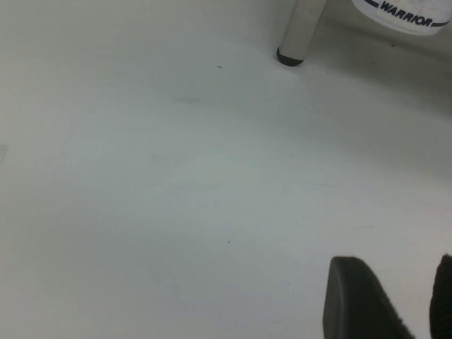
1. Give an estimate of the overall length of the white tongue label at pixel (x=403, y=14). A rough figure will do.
~0.04 metres
